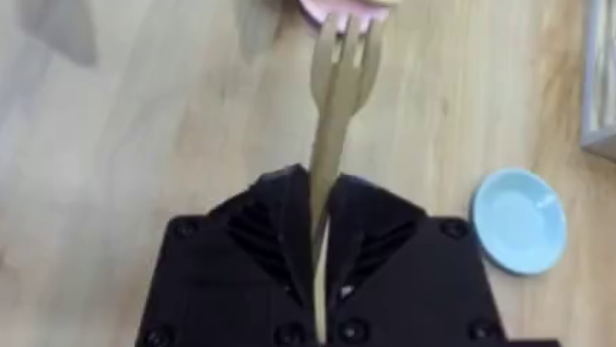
Query: distance from camera to point 54,195?
Result: 33.0 centimetres.
Query: So how far away from us is point 266,42 in this picture?
Result: About 39.2 centimetres.
Query: Point 16,341 or point 569,243, which one's closer?
Result: Going with point 16,341.
Query: Give the 3D distance separating point 609,236 and point 561,262.
Result: Roughly 5.4 centimetres in a straight line.
Query: How far back from the lens is point 609,236?
Result: About 42.8 centimetres from the camera.
Query: Tell me the distance from the viewpoint to point 561,262.
Result: Around 41.0 centimetres.
